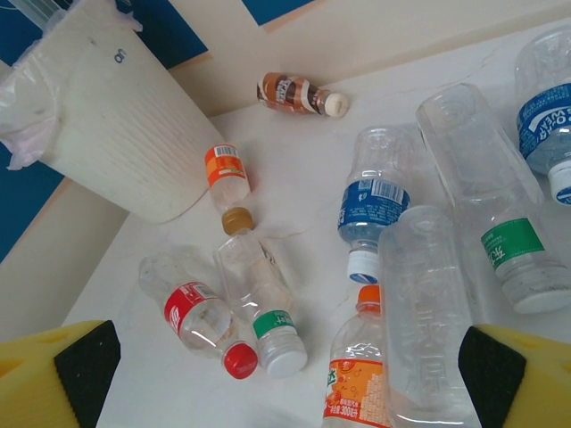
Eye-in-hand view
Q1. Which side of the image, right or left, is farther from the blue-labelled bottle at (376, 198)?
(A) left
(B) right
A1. A

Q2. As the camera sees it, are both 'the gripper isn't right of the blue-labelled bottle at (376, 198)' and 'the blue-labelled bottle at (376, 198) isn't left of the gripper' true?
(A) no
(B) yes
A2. B

